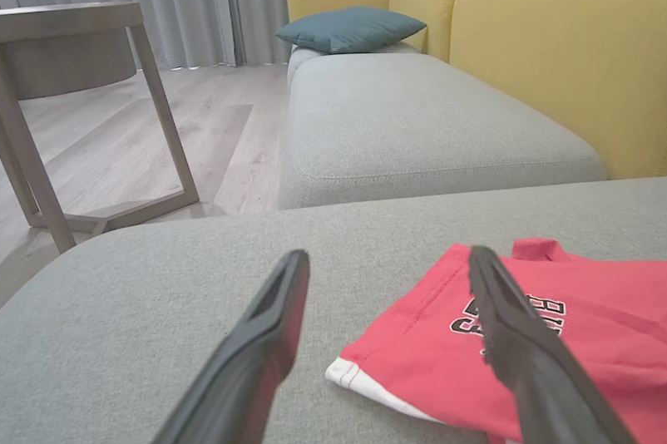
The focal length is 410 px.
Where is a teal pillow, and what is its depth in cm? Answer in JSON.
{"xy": [351, 30], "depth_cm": 159.6}
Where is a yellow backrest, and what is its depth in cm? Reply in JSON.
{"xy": [665, 38], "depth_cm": 61.4}
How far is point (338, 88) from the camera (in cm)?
100.2
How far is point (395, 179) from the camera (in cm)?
63.6
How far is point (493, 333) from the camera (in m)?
0.08
